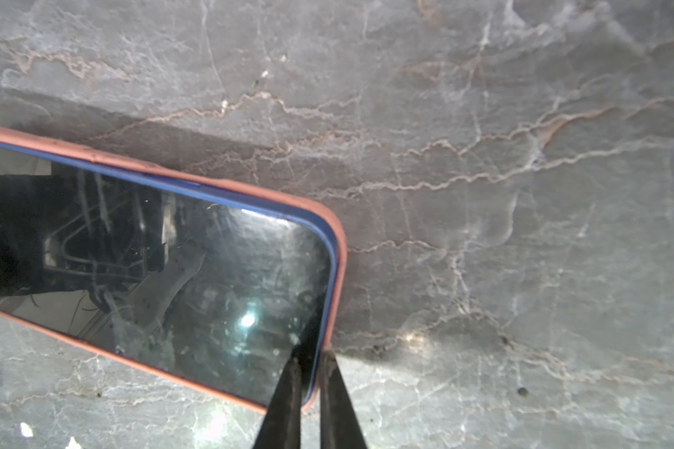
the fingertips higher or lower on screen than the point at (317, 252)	lower
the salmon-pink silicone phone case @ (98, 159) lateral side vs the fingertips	left
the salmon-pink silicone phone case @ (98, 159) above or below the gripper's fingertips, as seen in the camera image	above
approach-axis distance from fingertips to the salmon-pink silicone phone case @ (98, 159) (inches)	1
